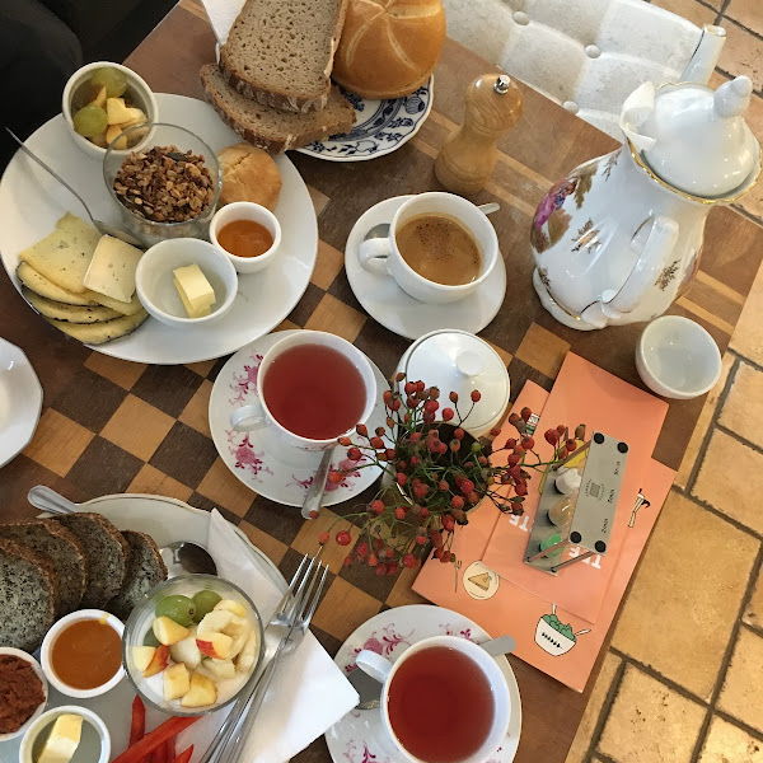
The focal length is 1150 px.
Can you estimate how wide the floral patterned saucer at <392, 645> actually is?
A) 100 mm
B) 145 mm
B
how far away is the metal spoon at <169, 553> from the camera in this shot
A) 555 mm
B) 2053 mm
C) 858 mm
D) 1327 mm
C
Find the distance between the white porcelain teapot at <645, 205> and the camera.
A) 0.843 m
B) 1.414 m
A
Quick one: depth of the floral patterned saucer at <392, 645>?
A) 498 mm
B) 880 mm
B
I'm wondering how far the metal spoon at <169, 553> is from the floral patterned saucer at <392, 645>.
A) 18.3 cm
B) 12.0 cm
A
